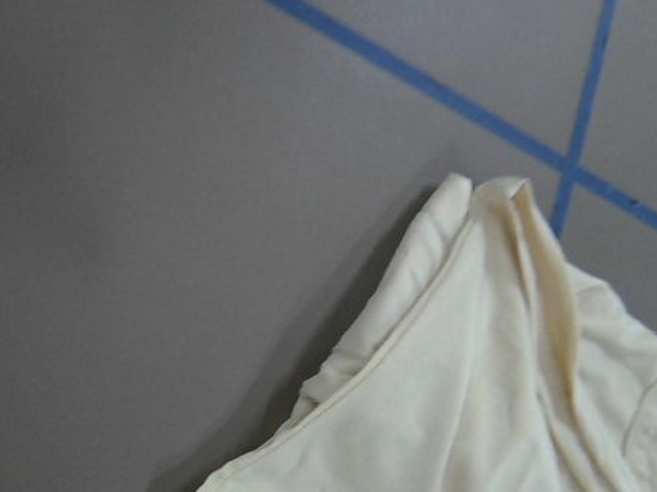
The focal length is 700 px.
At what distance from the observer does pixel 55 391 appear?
257mm

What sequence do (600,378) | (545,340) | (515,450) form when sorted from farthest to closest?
(600,378) > (545,340) > (515,450)

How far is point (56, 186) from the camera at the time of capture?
0.264 meters

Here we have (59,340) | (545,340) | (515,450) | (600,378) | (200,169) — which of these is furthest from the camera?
(600,378)

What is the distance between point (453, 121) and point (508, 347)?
0.374 ft

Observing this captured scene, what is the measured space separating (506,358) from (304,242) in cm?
11.7

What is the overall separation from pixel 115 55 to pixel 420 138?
0.145 meters

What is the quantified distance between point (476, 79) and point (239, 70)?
4.93 inches

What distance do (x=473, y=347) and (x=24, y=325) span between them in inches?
7.70

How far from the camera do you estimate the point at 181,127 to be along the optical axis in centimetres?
28.9

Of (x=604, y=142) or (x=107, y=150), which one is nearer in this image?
(x=107, y=150)

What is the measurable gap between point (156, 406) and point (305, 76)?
15.7 cm

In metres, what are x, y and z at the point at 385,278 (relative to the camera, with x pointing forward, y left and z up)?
(0.317, -0.026, -0.015)

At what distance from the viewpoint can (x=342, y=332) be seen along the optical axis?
0.317 meters

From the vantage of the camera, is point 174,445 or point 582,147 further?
point 582,147

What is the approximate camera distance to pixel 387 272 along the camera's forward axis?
318 millimetres

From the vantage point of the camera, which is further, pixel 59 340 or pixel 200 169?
pixel 200 169

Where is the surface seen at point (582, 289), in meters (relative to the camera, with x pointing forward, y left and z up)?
(0.370, -0.131, -0.023)

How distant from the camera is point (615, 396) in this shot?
0.385 m

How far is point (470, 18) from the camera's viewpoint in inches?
14.26

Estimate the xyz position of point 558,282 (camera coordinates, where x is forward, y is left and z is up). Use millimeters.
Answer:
(351, -113, -18)

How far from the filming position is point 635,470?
15.48 inches

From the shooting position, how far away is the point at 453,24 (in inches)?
14.04
